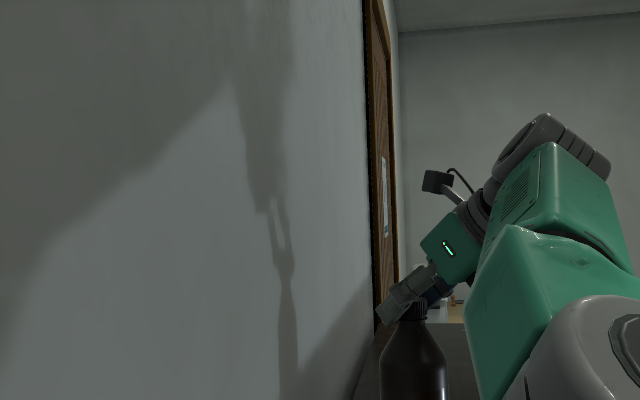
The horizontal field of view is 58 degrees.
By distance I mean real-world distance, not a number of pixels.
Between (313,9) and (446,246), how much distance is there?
431 mm

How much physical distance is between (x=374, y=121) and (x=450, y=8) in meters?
2.75

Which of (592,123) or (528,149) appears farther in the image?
(592,123)

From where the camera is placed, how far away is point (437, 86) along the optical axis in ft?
14.37

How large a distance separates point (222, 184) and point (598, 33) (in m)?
4.47

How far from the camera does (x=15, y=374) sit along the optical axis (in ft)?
0.65

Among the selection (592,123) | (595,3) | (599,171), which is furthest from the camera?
(592,123)

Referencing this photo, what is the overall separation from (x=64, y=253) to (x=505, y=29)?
451.3 centimetres

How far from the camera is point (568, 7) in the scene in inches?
156.78

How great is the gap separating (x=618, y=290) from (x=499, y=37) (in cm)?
439.6

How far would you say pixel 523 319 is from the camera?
24.0 cm

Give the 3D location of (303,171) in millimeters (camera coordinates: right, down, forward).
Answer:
(-20, -35, 698)

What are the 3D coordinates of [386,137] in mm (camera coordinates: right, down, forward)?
(285, -268, 2468)

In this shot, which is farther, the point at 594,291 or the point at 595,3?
the point at 595,3

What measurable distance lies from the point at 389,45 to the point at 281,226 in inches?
82.01

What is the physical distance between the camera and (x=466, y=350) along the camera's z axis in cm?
117.4

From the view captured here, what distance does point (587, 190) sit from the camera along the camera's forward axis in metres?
0.37

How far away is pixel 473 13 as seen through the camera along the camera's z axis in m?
4.04

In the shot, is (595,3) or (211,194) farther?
(595,3)

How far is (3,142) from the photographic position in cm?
19.7

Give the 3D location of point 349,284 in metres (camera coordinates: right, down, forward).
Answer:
(0.055, 0.159, 1.081)

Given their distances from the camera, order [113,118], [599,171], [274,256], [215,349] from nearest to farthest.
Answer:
[113,118]
[215,349]
[599,171]
[274,256]

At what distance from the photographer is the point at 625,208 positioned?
13.612ft
